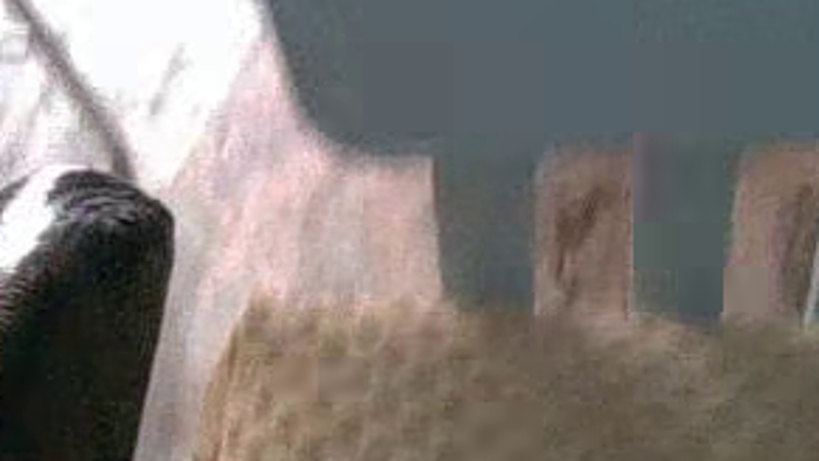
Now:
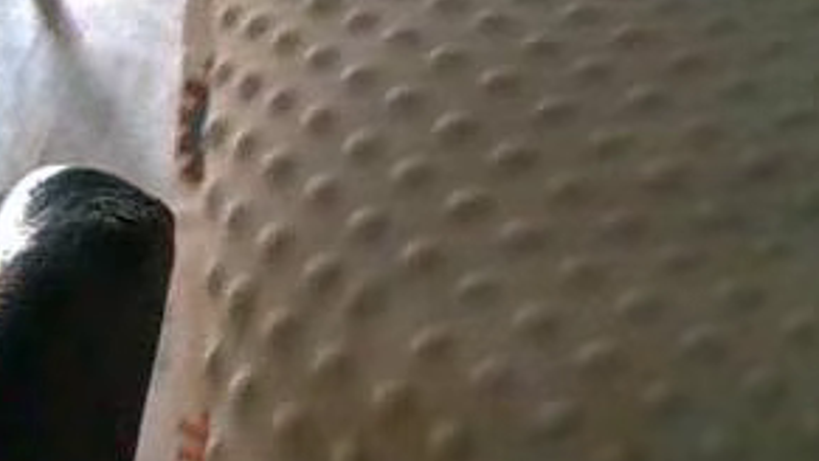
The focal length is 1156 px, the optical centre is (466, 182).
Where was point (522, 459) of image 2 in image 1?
out of view
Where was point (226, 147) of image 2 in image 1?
out of view
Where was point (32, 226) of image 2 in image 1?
on the gripper
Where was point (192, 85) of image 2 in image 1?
out of view
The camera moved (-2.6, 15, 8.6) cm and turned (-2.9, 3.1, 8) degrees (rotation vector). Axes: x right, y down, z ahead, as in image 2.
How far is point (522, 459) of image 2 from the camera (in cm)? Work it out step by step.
Same point in image 1: out of view, so can't triangulate
Estimated depth ≈ 28.5 cm
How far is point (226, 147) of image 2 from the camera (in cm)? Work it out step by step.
Same point in image 1: out of view, so can't triangulate
Estimated depth ≈ 35.0 cm
